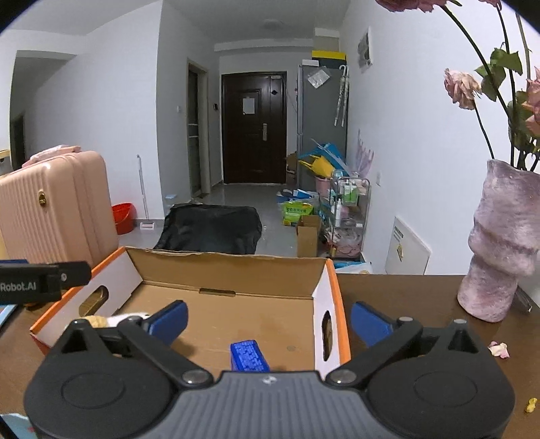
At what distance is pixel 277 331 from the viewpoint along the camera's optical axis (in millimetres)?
306

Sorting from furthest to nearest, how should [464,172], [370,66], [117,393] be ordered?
[370,66] > [464,172] > [117,393]

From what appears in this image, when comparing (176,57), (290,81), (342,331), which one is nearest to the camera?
(342,331)

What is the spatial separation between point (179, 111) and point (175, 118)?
0.141 metres

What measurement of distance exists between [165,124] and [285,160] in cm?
247.5

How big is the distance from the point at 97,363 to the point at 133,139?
2.879 m

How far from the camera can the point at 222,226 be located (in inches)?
44.42

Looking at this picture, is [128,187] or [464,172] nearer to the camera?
[464,172]

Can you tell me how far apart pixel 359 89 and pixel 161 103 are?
2002 mm

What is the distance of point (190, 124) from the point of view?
3.183 metres

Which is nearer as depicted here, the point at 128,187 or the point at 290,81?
the point at 128,187

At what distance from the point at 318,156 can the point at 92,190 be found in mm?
2326

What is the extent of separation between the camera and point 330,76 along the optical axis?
2.236m

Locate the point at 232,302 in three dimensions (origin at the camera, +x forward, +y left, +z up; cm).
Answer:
(35.7, 5.6, -8.5)

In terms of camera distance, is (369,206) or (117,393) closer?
(117,393)

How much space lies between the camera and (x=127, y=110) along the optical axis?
2118 mm

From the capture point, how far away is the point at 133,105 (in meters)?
2.094

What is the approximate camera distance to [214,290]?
1.257ft

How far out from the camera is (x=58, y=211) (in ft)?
0.940

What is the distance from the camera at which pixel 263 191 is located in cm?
411.0

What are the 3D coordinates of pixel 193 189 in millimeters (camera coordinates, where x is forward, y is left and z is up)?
(3560, 1149, 806)

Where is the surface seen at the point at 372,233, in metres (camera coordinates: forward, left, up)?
(1.673, -0.718, 0.073)

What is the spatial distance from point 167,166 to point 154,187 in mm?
291
